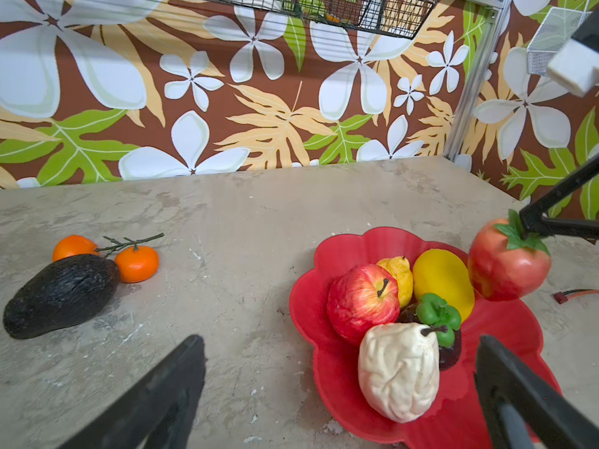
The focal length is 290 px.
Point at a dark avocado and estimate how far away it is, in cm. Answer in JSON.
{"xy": [71, 290], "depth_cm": 25.2}
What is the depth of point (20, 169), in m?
0.45
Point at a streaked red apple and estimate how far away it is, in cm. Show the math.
Location: (363, 295)
Edge pixels: (331, 322), (396, 280)
Size in pixels = √((396 − 331)² + (322 − 280)²) = 77 px
Actual size ≈ 7.6 cm
Depth = focal length × actual size ÷ size in pixels = 290 × 7.6 ÷ 77 = 28.6 cm
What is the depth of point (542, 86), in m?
0.67
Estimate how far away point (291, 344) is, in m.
0.29
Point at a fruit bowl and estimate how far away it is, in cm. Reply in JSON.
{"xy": [451, 424], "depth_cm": 24.1}
